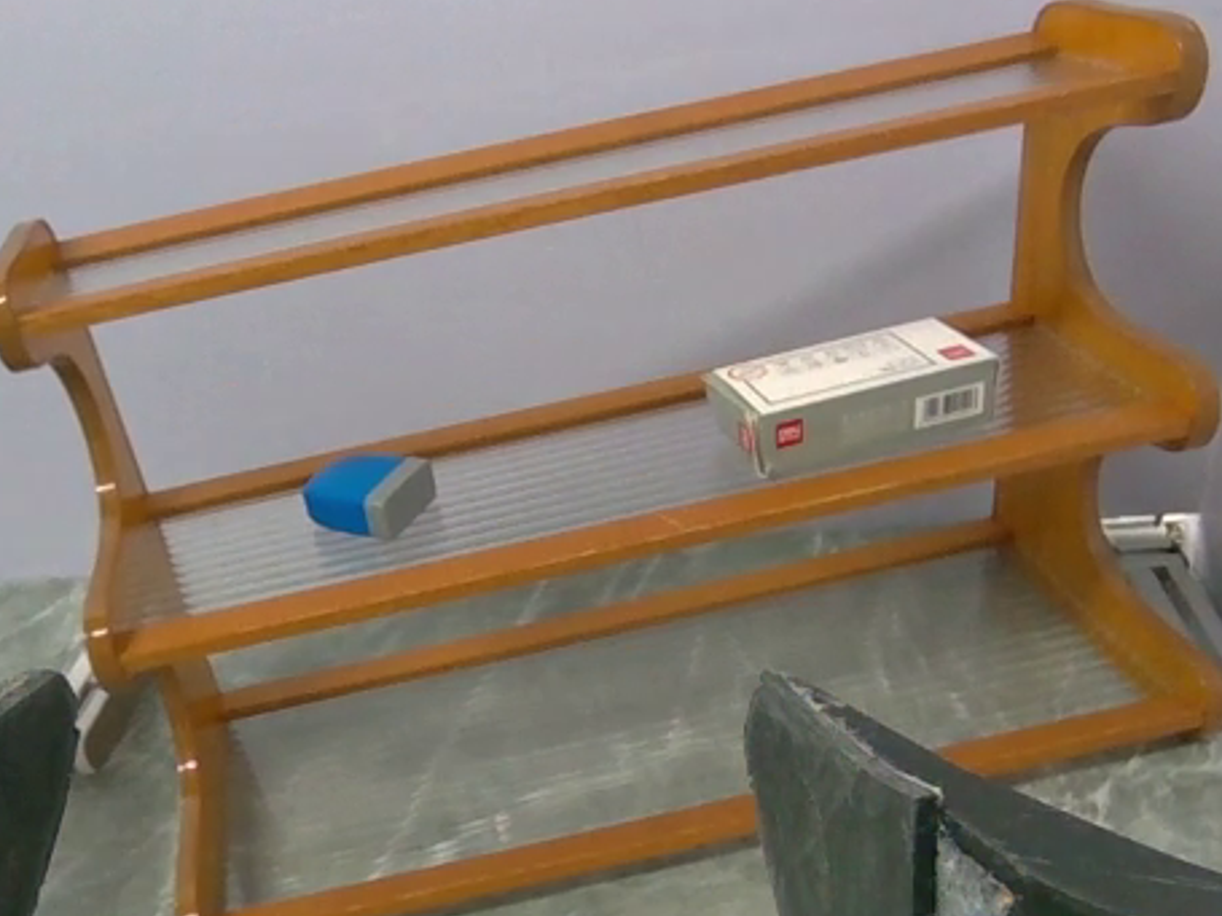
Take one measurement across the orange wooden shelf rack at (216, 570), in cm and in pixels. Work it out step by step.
Physical size ≈ 49.5 cm
Edge pixels: (86, 602), (1200, 363)
Size in pixels = √((1200 − 86)² + (602 − 363)²) = 1139 px
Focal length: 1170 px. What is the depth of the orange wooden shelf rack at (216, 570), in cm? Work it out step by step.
Depth = focal length × physical size ÷ size in pixels = 1170 × 49.5 ÷ 1139 = 50.8 cm
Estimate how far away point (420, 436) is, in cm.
60.4
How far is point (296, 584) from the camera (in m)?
0.52
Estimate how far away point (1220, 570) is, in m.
0.67
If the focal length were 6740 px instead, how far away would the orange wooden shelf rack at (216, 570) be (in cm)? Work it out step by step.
Depth = focal length × physical size ÷ size in pixels = 6740 × 49.5 ÷ 1139 = 292.9 cm
